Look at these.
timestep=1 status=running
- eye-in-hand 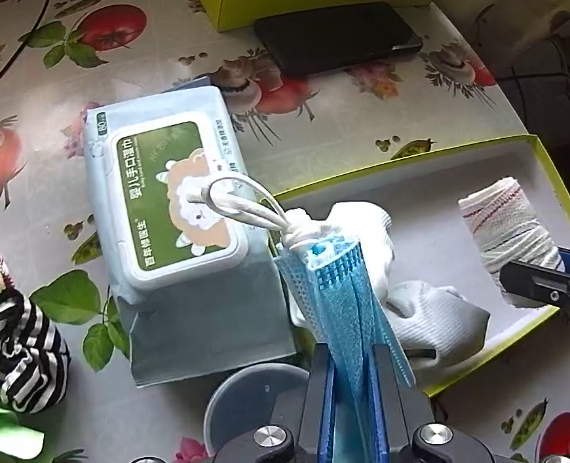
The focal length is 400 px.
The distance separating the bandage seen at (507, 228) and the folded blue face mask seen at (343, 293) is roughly 145 millimeters.
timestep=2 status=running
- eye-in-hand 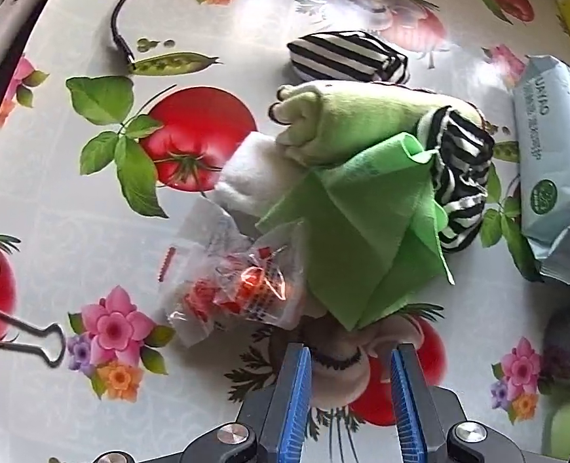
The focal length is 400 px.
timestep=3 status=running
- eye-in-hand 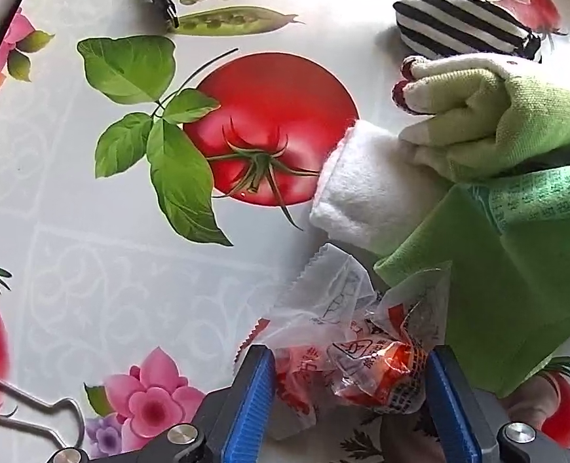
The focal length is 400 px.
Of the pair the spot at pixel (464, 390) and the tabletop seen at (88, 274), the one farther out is the tabletop seen at (88, 274).
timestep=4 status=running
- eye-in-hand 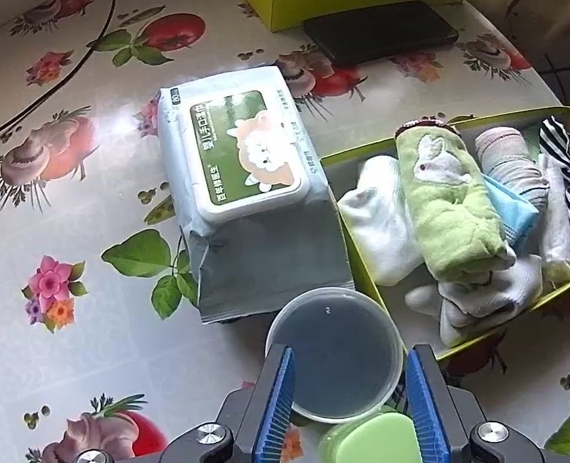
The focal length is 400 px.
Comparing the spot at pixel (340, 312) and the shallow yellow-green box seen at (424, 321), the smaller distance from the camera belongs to the spot at pixel (340, 312).
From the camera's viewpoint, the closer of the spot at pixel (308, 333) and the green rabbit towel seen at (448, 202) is the spot at pixel (308, 333).
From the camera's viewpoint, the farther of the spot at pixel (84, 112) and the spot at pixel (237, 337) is the spot at pixel (84, 112).
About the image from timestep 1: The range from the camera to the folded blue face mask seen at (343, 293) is 110 millimeters.
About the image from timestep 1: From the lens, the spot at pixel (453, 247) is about 299 millimeters away.
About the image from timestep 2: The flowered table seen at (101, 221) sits 203 millimeters from the camera.
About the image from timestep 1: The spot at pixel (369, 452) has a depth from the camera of 113 millimeters.
